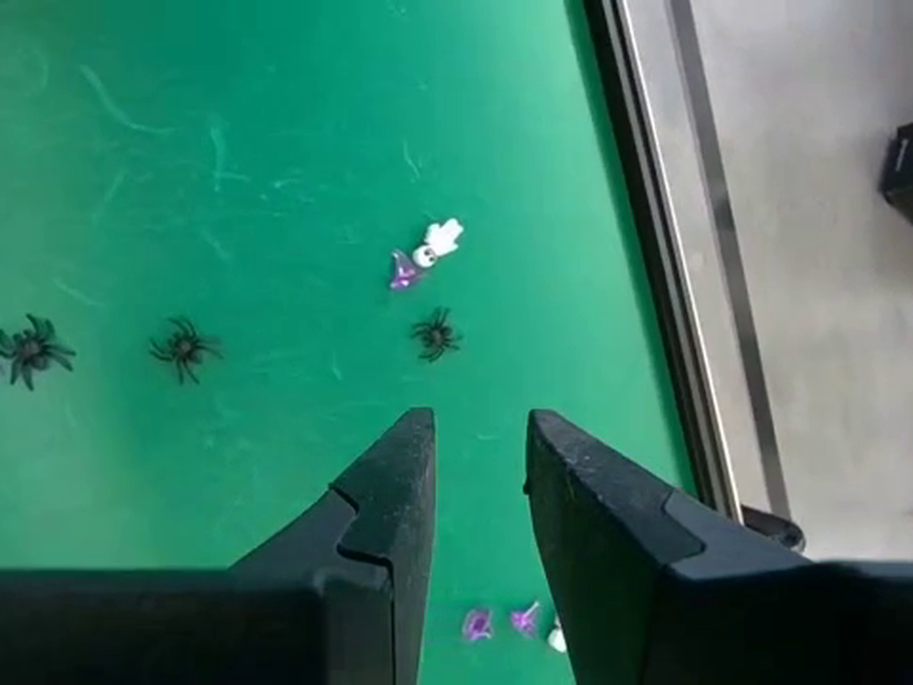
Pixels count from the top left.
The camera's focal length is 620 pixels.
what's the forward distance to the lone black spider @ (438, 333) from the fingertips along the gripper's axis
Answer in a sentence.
I'd say 262 millimetres.
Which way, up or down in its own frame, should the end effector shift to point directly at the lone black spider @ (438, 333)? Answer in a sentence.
You'd move down.
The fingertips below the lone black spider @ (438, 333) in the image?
Yes.
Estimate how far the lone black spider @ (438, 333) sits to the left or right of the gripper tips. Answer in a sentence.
That's 10 millimetres left.
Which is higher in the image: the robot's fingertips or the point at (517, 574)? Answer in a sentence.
The robot's fingertips are higher in the image.
